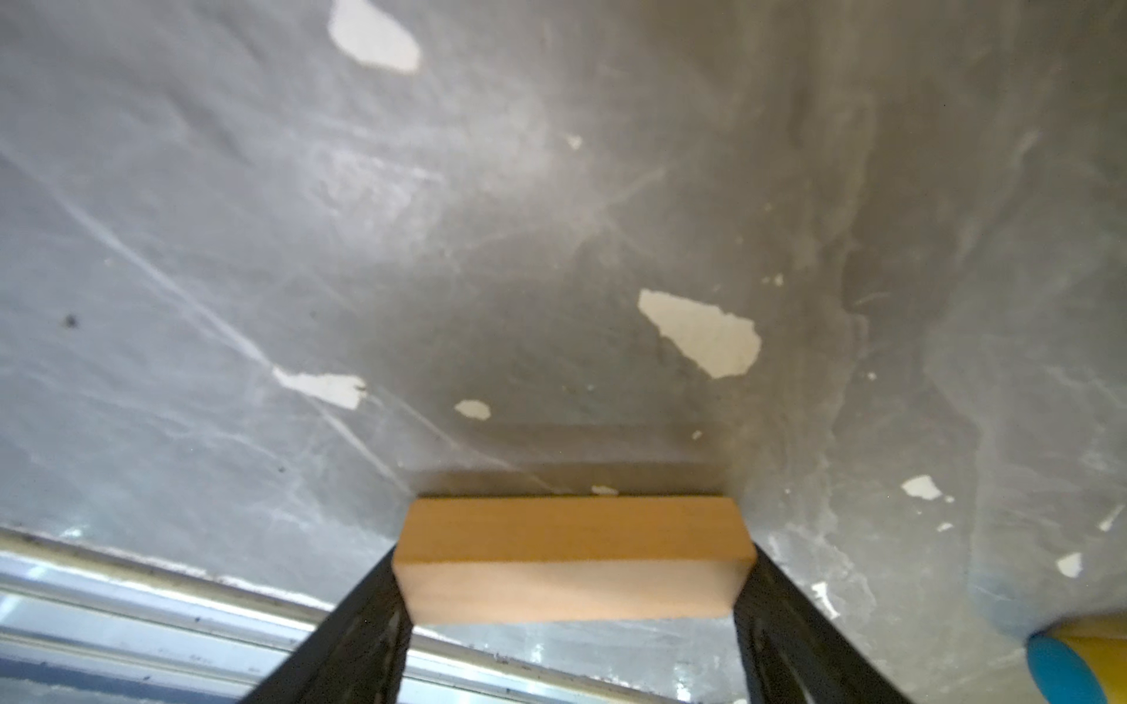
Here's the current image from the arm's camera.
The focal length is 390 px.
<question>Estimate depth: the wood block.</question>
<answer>7.9 centimetres.</answer>
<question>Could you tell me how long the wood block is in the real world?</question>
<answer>7.4 centimetres.</answer>
